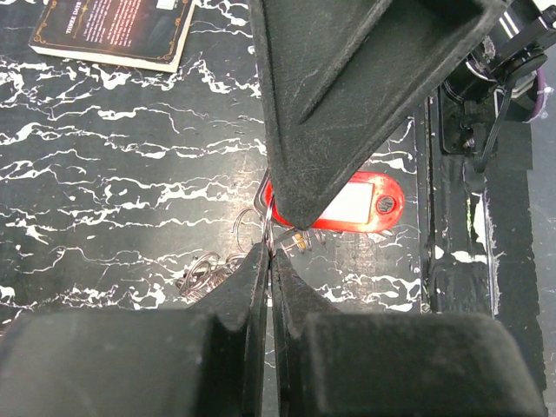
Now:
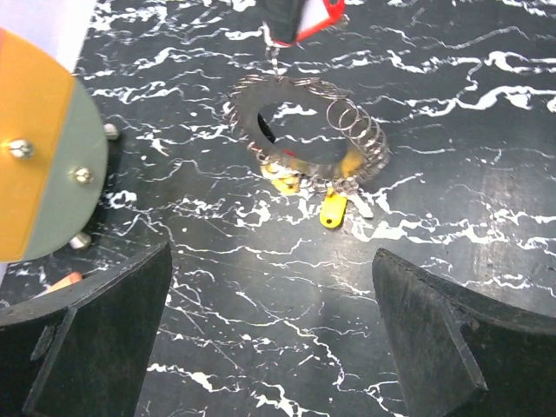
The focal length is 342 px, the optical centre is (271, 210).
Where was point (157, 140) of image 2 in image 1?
[32, 227]
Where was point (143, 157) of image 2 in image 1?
[18, 247]
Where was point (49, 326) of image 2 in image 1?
on the gripper
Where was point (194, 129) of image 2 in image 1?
[74, 214]
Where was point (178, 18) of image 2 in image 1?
[39, 90]
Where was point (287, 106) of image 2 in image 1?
[170, 190]
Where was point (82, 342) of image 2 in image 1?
on the gripper
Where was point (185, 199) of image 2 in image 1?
[74, 289]
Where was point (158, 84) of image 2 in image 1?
[25, 164]
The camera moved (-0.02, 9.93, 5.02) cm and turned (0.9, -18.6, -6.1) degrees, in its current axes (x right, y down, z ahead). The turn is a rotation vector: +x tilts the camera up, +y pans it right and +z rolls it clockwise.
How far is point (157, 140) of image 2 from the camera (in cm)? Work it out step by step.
Match in image 1: (32, 227)
Lens distortion: small
Corrected for the turn = (32, 227) rotated by (-0.9, 18.6, 6.1) degrees = (170, 213)
Disparity in y = 213 − 140 = 73 px
Pixels from centre = 213 − 210 = 3 px
Depth = (focal length × move down − pixels from centre × move ahead) / disparity = (342 × 9.93 − 3 × 5.02) / 73 = (3396.06 − 15.06) / 73 = 3381 / 73 = 46.3 cm
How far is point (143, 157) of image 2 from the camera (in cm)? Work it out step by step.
Match in image 1: (18, 247)
Lens distortion: small
Corrected for the turn = (18, 247) rotated by (-0.9, 18.6, 6.1) degrees = (158, 229)
Disparity in y = 229 − 157 = 72 px
Pixels from centre = 229 − 210 = 19 px
Depth = (focal length × move down − pixels from centre × move ahead) / disparity = (342 × 9.93 − 19 × 5.02) / 72 = (3396.06 − 95.38) / 72 = 3300.68 / 72 = 45.8 cm
